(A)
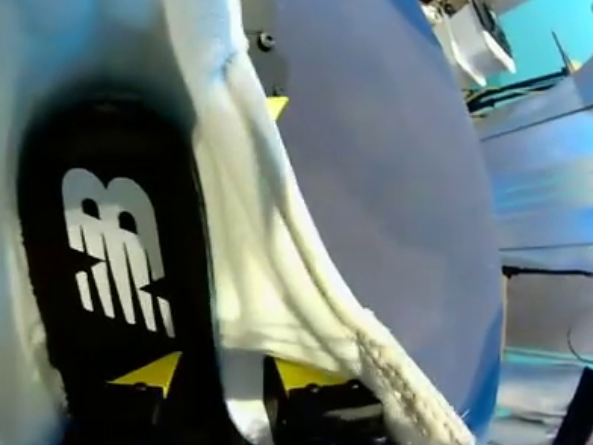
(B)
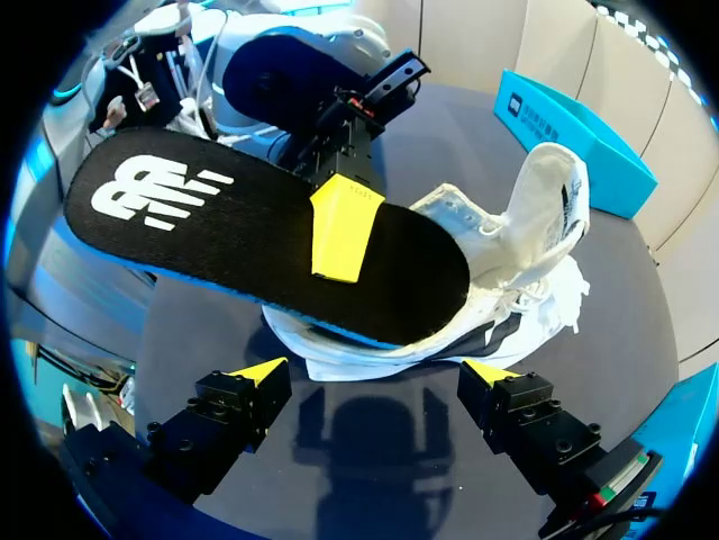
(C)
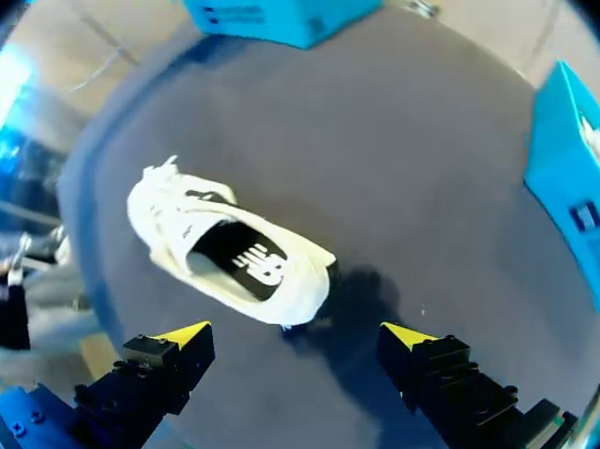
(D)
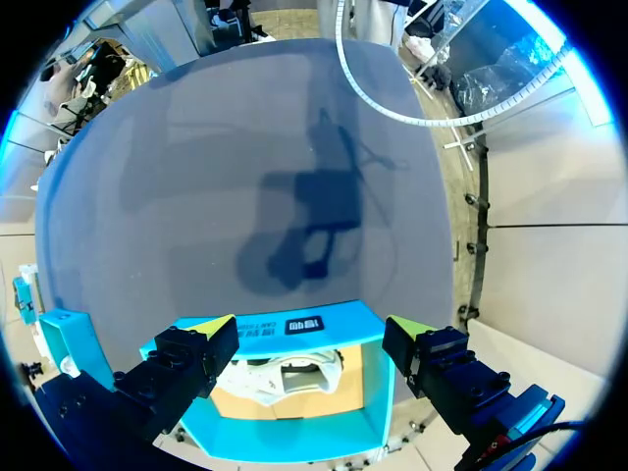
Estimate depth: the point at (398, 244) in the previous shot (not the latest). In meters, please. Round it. 0.24
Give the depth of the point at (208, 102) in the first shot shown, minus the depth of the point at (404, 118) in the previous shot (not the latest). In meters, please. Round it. -0.19
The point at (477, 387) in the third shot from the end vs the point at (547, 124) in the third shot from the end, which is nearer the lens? point at (477, 387) in the third shot from the end
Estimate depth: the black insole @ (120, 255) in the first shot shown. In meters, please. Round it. 0.09
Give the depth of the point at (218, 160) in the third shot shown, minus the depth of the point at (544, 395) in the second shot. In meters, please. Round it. 0.23
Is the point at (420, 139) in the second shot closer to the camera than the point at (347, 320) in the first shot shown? no
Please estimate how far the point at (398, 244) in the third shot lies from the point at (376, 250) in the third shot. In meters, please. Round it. 0.03
